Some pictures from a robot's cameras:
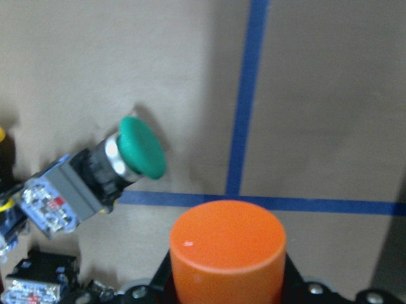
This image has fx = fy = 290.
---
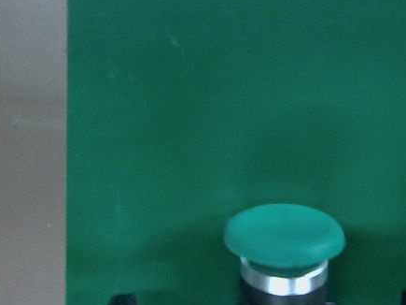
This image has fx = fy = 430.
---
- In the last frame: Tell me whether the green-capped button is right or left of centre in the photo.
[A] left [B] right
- [B] right
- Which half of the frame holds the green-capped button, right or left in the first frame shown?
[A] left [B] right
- [A] left
